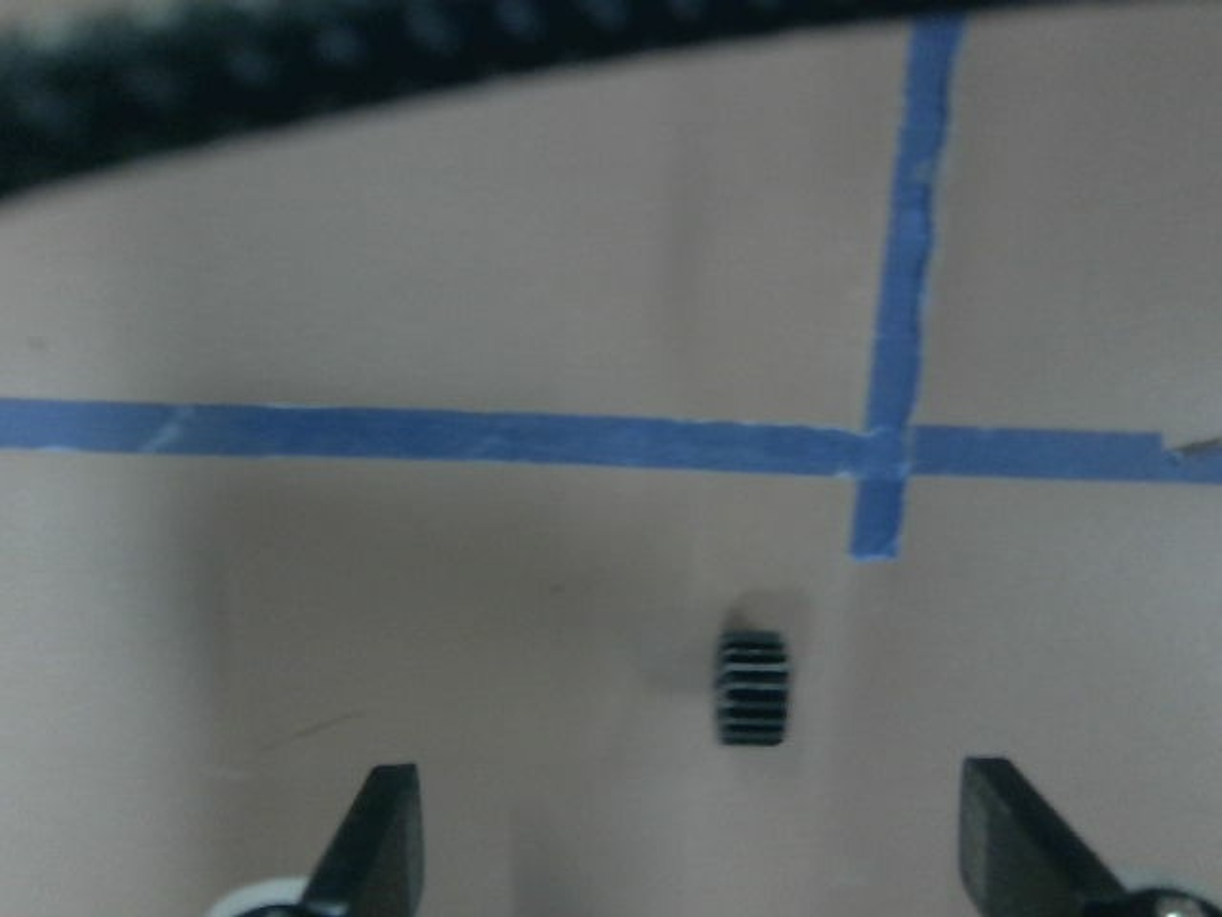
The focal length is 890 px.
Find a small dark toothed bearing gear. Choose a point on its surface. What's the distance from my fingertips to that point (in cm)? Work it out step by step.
Where the fingertips would meet: pixel (684, 779), depth ≈ 16.0 cm
Small dark toothed bearing gear: pixel (753, 660), depth ≈ 17.3 cm
Ahead = object depth - fingertip depth = 17.3 - 16.0 = 1.3 cm
Right of the fingertips ≈ 1.4 cm
Down from the fingertips ≈ -1.9 cm
Total distance = sqrt(ahead^2 + right^2 + down^2) = sqrt(1.3^2 + 1.4^2 + (-1.9)^2) = 2.7 cm
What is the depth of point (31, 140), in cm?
15.9
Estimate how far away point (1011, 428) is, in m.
0.174
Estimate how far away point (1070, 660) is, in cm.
18.4
